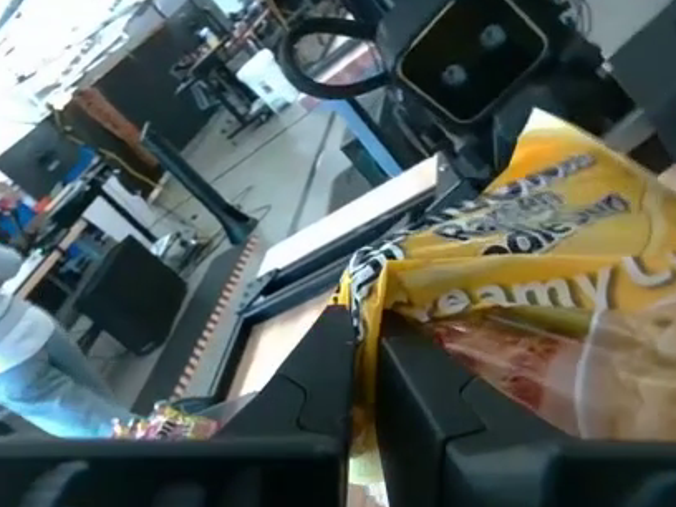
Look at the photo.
I want to know how far the point at x=125, y=355 is from the camera.
Approx. 3.73 metres.
how far is the point at x=125, y=355 from the point at x=184, y=315 in real life
Approx. 0.61 metres.
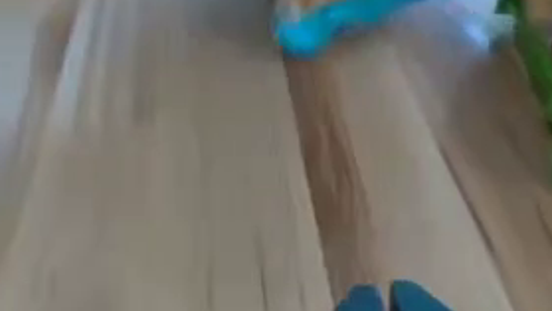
I want to know how far the point at x=311, y=38 is from the camera.
Approx. 0.25 metres.
how far is the point at x=143, y=189 from the point at x=311, y=38 in real life
Approx. 0.09 metres.
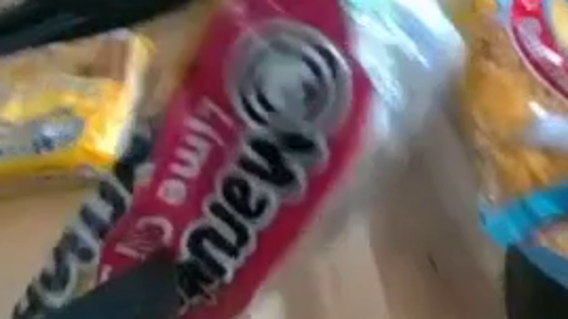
I want to know how far the point at x=448, y=284 is from the camera.
Approx. 0.27 metres.
how far is the point at x=539, y=49 from the point at x=81, y=70 in real life
Approx. 0.28 metres.
